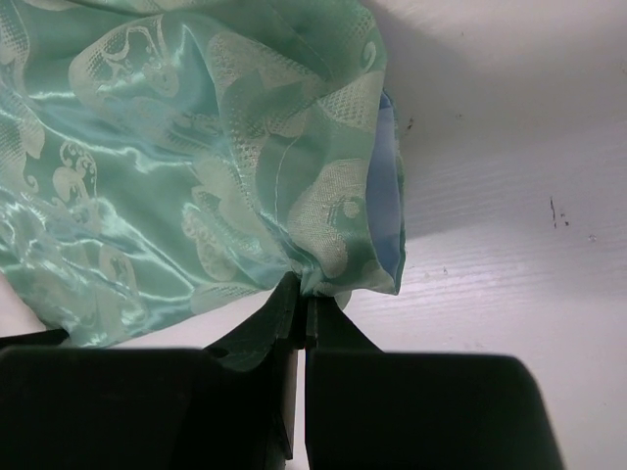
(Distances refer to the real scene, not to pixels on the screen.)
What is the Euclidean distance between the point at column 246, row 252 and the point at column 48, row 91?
155 mm or so.
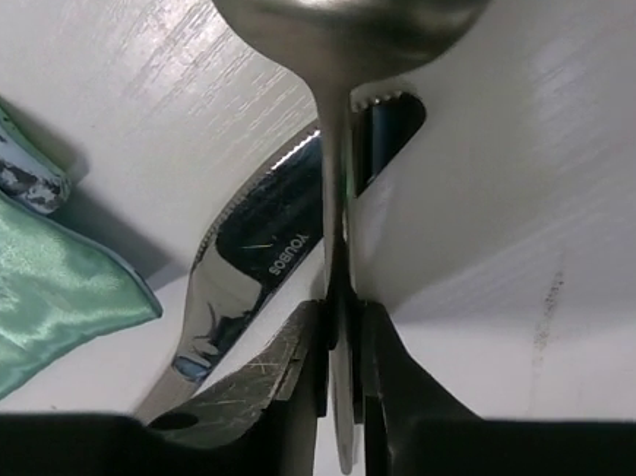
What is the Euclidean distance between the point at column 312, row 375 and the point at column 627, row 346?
82 mm or so.
